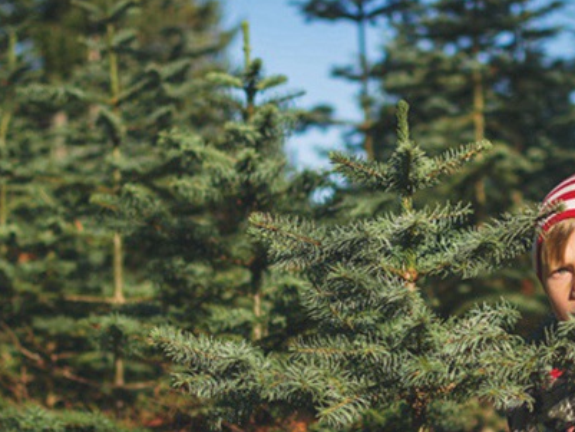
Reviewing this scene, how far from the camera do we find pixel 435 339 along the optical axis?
1.87 m

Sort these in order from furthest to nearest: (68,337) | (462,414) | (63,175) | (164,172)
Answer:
(68,337) → (63,175) → (164,172) → (462,414)

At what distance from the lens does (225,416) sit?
7.10 ft

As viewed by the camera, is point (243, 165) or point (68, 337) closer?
point (243, 165)

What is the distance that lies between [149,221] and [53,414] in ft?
4.19

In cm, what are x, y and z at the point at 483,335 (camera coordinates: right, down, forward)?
(54, 32, 189)

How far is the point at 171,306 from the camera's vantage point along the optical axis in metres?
4.53

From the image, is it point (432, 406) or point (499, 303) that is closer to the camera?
point (499, 303)

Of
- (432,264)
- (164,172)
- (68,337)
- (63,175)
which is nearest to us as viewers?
(432,264)

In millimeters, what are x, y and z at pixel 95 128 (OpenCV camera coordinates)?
(-1741, -787, 6927)

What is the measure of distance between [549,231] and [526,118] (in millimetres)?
13787

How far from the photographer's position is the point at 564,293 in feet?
7.37

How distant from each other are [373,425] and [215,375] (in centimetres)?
122

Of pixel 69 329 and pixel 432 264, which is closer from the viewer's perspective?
pixel 432 264

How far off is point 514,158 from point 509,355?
914 centimetres

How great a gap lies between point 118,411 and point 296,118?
2.68 m

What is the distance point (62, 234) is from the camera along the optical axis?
22.3 ft

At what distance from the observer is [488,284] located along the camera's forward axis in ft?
31.3

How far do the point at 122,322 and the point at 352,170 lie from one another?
2365 millimetres

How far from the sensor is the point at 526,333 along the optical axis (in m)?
2.38

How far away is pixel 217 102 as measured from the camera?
186 inches

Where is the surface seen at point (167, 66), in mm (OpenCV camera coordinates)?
(-1010, -1264, 6428)

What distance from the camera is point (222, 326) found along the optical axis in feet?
12.2
